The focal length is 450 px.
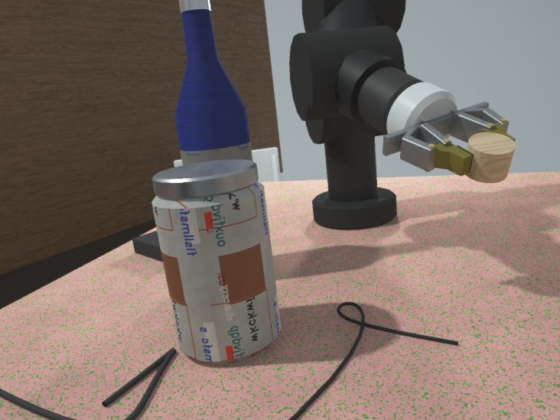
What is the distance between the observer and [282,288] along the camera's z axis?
0.471m

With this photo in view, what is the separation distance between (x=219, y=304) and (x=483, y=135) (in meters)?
0.249

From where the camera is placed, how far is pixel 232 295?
33.0 cm

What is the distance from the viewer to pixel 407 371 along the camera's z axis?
315 millimetres

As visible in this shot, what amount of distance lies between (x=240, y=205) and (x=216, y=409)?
13.9cm

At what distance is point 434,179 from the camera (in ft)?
2.873

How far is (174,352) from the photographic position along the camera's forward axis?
0.367 metres

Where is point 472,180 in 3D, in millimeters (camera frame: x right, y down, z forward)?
(356, -54, 830)

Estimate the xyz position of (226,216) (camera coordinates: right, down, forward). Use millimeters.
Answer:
(-38, 5, 316)

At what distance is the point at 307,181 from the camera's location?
3.242 ft

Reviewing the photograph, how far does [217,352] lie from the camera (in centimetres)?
34.0

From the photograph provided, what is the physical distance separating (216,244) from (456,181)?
0.645 meters

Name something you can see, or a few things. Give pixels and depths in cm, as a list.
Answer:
- cylinder [490, 157]: 34.1 cm
- jar [217, 258]: 32.1 cm

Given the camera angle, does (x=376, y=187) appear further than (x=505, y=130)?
Yes

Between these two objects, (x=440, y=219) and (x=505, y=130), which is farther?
(x=440, y=219)

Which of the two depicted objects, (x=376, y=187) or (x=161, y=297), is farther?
(x=376, y=187)

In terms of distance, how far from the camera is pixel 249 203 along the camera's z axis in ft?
1.069

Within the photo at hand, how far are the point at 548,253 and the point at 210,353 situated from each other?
1.229 ft
